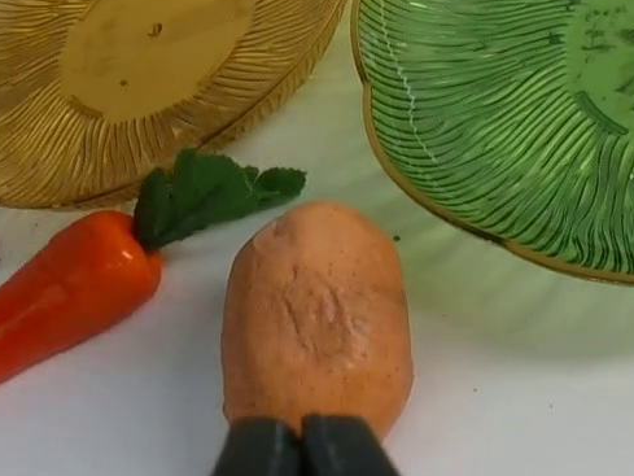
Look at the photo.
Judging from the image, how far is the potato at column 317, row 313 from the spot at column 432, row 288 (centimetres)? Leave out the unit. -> 8
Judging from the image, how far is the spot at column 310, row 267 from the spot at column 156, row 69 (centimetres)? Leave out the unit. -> 21
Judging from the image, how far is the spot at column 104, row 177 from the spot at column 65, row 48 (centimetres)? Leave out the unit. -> 11
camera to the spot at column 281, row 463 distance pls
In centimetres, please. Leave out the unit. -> 10
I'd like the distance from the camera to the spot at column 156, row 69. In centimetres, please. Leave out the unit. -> 53
